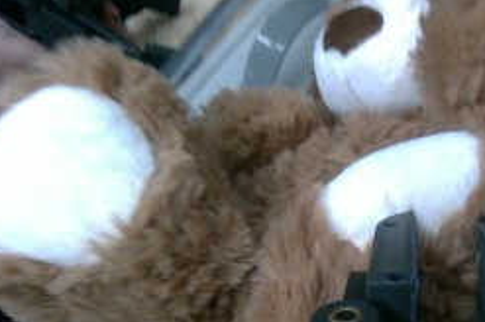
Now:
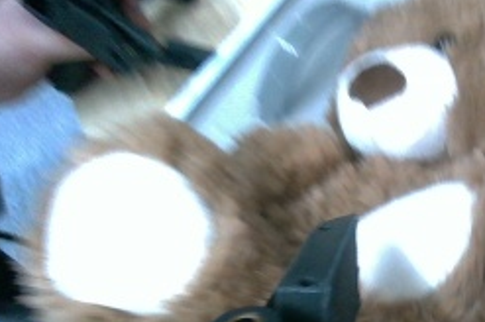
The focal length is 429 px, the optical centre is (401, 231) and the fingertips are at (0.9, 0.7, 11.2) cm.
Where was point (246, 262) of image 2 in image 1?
[191, 198]
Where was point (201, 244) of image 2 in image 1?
[134, 178]
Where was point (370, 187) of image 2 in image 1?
[343, 145]
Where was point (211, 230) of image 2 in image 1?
[148, 163]
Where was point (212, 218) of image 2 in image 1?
[151, 150]
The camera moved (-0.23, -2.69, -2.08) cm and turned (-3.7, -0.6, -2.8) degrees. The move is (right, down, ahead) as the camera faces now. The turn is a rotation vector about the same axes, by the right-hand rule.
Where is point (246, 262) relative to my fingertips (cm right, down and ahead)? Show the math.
Same point in image 1: (191, 198)
Lens distortion: small
With the camera's turn undone = (191, 198) rotated by (3.7, 0.6, 2.8) degrees = (197, 160)
Shift in y = 160 - 262 = -102 px
Pixels from centre = 160 - 231 = -71 px
Depth = (focal length * move down - pixels from centre * move ahead) / shift = (429 * (-2.69) - (-71) * (-2.08)) / (-102) = (-1154.01 - 147.68) / (-102) = -1301.69 / (-102) = 12.8 cm
Right of the camera = (x - centre x) * depth / focal length = (246 - 401) * 12.8 / 429 = -4.6 cm
Down from the camera = (y - centre y) * depth / focal length = (262 - 231) * 12.8 / 429 = 0.9 cm
From the fingertips = (right, down, depth) - fingertips = (-4.6, 0.9, 12.8) - (0.9, 0.7, 11.2) = (-5.5, 0.2, 1.6) cm
Between the fingers? no
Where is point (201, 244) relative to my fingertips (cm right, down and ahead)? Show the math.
Same point in image 1: (134, 178)
Lens distortion: small
With the camera's turn undone = (134, 178) rotated by (3.7, 0.6, 2.8) degrees = (141, 137)
Shift in y = 137 - 244 = -107 px
Pixels from centre = 137 - 231 = -94 px
Depth = (focal length * move down - pixels from centre * move ahead) / shift = (429 * (-2.69) - (-94) * (-2.08)) / (-107) = (-1154.01 - 195.52) / (-107) = -1349.53 / (-107) = 12.6 cm
Right of the camera = (x - centre x) * depth / focal length = (201 - 401) * 12.6 / 429 = -5.9 cm
Down from the camera = (y - centre y) * depth / focal length = (244 - 231) * 12.6 / 429 = 0.4 cm
From the fingertips = (right, down, depth) - fingertips = (-5.9, 0.4, 12.6) - (0.9, 0.7, 11.2) = (-6.8, -0.3, 1.4) cm
Between the fingers? no
